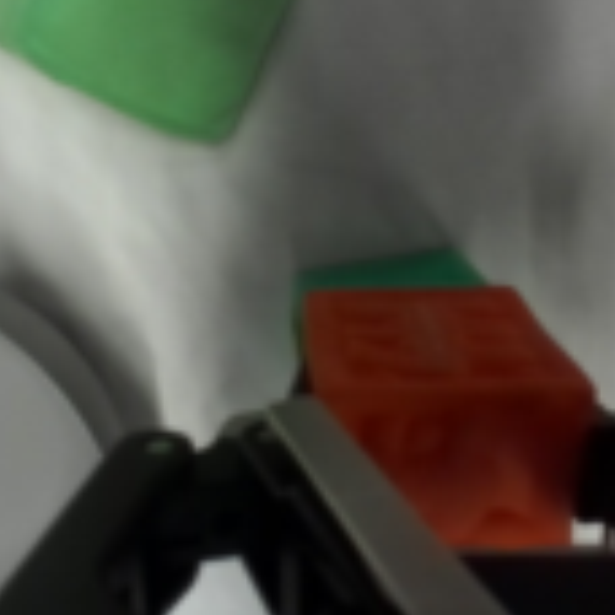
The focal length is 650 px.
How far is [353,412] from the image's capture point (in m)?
0.121

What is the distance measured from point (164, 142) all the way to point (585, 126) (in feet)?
0.459

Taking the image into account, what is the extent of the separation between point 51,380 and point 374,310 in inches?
3.58

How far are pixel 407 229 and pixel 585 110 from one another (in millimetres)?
69

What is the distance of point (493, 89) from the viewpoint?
21.3cm

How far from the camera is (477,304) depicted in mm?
155

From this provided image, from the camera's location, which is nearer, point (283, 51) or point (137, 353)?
point (283, 51)

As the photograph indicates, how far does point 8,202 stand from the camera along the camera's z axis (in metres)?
0.226

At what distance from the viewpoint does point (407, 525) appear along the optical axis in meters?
0.083

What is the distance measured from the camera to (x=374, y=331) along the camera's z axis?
143mm

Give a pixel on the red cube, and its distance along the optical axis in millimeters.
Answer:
(450, 412), 121 millimeters

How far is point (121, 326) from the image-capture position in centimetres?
23.8

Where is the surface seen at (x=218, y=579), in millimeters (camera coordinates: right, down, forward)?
(-36, 111, 267)

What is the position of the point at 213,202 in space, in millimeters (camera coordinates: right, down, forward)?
(-33, -37, 225)

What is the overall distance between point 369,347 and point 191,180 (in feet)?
0.374

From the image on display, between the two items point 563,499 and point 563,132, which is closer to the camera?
point 563,499

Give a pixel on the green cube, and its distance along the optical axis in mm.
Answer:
[396,267], 218 mm

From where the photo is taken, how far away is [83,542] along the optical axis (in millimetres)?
86

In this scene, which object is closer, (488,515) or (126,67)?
(488,515)
